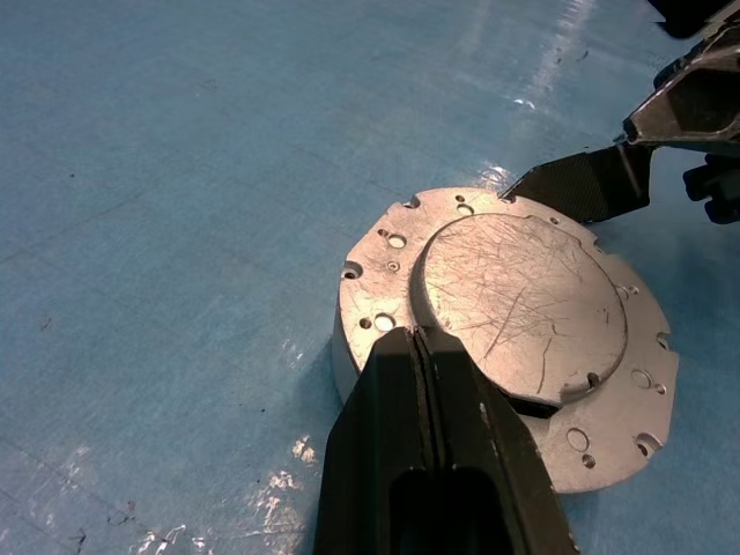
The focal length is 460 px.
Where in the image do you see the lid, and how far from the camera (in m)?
[519,303], 0.112 m

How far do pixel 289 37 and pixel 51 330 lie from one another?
0.207 m

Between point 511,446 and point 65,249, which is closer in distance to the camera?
point 511,446

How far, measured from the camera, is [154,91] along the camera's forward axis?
0.211 m

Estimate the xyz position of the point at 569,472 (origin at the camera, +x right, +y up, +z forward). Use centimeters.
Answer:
(4.5, -4.3, 10.2)

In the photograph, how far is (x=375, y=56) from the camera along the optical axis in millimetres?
270

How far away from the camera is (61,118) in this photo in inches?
7.43

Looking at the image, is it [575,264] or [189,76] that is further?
[189,76]

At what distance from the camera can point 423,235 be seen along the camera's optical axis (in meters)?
0.127

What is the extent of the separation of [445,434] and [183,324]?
10.8cm

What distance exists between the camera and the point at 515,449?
6.5cm

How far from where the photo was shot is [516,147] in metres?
0.244

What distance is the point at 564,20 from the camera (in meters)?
0.368

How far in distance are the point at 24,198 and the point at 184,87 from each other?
90 mm

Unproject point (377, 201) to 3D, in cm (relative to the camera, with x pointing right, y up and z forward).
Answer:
(0.3, 3.4, 19.9)

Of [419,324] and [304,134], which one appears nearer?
[419,324]

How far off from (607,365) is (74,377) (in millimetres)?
144

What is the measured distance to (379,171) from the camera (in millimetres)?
210
